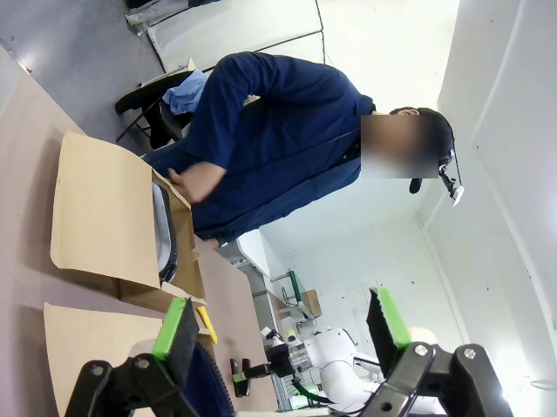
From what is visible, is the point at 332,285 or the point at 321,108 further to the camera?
the point at 332,285

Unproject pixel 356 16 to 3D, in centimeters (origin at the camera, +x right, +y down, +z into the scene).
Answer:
(70.6, -173.1, 243.0)

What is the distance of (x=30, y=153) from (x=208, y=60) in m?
2.937

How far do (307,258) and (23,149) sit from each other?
3728 mm

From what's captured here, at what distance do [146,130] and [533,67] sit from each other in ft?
9.250

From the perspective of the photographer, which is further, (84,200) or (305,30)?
(305,30)

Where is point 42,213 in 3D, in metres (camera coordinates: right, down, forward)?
(-0.325, 0.006, 0.350)

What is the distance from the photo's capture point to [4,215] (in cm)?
28.0

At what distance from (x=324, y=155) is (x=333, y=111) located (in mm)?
128

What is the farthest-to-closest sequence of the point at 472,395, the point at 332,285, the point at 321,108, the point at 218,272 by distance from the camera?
the point at 332,285
the point at 218,272
the point at 321,108
the point at 472,395

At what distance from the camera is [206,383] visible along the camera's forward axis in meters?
0.485

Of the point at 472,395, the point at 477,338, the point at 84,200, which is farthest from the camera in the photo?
the point at 477,338

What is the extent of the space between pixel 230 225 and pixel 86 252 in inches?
23.83

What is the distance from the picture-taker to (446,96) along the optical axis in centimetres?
269.7

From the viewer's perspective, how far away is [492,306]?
2.326 metres

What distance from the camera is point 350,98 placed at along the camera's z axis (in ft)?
2.648

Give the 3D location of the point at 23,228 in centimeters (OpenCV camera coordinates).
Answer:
(-32.4, 2.4, 30.7)

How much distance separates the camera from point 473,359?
0.264 ft

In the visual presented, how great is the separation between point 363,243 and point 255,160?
10.687 feet

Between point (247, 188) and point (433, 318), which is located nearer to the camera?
point (247, 188)

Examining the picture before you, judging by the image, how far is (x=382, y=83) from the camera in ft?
9.628

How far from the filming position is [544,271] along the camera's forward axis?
1583 mm

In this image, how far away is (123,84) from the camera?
6.767 feet
